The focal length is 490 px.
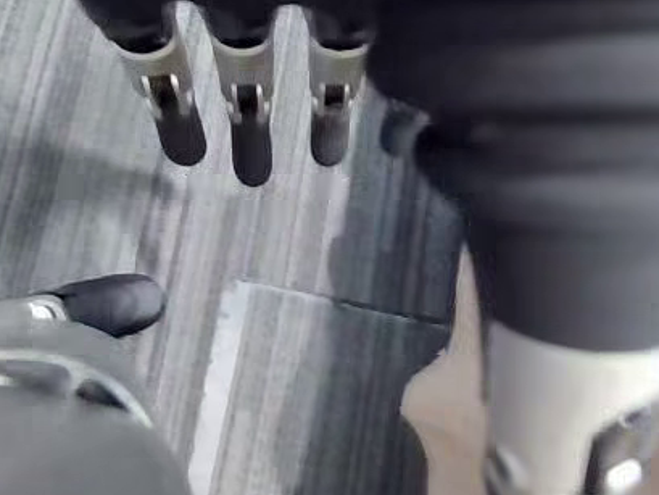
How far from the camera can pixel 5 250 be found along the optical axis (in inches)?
19.67

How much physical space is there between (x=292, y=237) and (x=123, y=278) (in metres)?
0.205

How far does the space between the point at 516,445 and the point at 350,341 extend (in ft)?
1.824

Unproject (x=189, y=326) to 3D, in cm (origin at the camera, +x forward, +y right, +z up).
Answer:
(55.8, -16.3, -9.1)

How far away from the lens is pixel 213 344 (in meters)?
0.565

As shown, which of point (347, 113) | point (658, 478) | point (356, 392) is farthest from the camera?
point (356, 392)

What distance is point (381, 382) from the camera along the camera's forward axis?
0.631 meters

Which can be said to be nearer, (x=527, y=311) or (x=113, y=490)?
(x=527, y=311)

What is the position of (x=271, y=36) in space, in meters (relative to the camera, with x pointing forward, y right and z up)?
(0.139, -0.017, 0.061)

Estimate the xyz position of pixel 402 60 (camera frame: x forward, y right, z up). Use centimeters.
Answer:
(5.7, 0.8, 2.2)

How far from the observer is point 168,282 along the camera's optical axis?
555 mm

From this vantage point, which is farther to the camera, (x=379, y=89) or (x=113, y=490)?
(x=113, y=490)

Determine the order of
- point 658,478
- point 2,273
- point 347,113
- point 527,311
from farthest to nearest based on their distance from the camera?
point 2,273, point 658,478, point 347,113, point 527,311

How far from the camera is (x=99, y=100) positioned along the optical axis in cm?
55.1

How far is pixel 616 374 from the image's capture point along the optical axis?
6.3 centimetres

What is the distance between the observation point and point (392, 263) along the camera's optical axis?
0.657 metres

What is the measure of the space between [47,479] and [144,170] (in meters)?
0.458

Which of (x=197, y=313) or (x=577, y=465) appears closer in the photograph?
(x=577, y=465)

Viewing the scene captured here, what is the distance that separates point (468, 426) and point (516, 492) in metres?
0.324

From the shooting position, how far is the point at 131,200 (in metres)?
0.551

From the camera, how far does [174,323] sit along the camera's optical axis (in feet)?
1.811

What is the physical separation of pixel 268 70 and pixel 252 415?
0.496 m

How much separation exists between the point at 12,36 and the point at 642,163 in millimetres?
654
